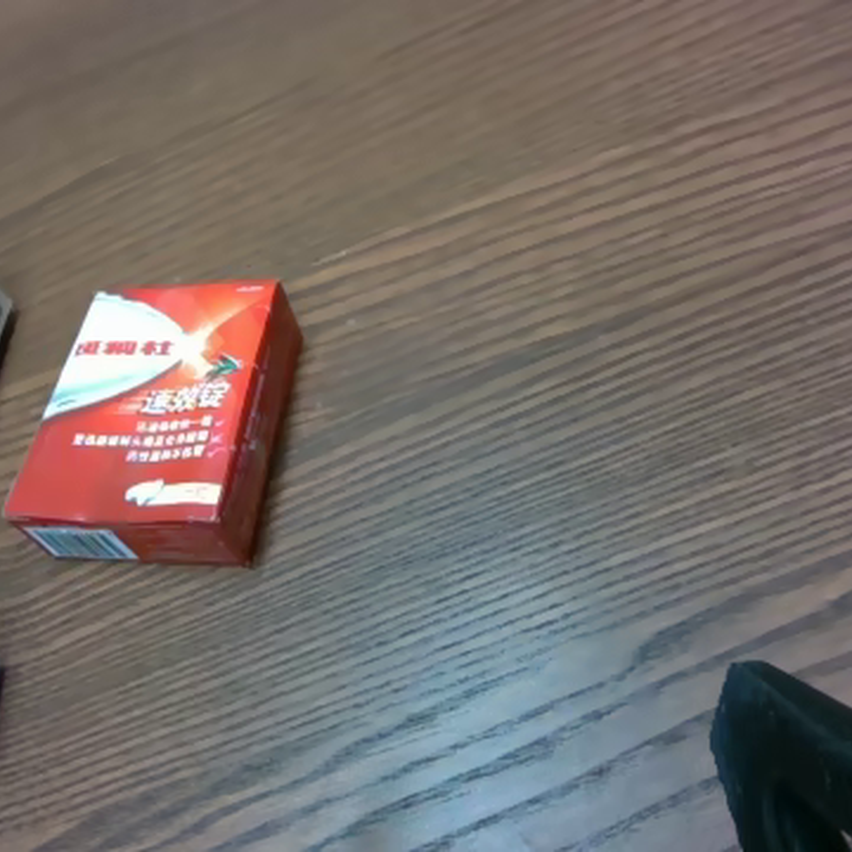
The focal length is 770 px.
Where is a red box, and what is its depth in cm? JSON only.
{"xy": [143, 474], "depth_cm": 21.8}
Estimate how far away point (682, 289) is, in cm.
23.5
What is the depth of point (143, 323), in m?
0.25
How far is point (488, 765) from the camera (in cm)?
17.8
